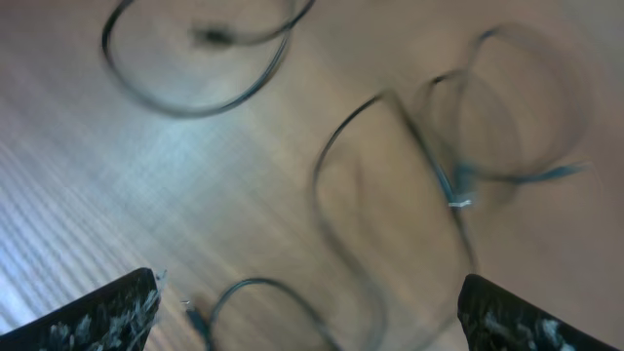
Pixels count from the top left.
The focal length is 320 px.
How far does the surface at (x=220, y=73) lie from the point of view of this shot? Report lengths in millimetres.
It's about 259 millimetres away.
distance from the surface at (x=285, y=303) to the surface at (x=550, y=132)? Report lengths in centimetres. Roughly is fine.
It comes to 34 centimetres.
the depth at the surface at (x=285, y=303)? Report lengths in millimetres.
Depth: 246 millimetres.
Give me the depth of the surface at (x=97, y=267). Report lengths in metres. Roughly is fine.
The surface at (x=97, y=267) sits about 0.22 metres away.
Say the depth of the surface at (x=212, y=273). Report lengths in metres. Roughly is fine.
About 0.24 metres.
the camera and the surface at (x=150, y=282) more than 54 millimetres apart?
Yep
